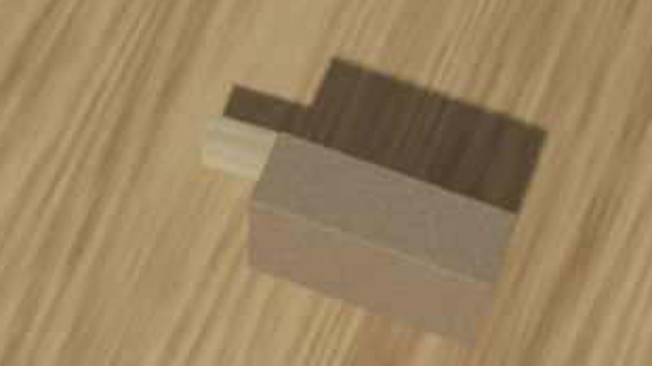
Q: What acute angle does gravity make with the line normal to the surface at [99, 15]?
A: 0°
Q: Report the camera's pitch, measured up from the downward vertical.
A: 26°
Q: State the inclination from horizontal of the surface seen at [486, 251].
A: 0°
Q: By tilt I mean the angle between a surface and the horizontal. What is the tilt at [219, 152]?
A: 89°
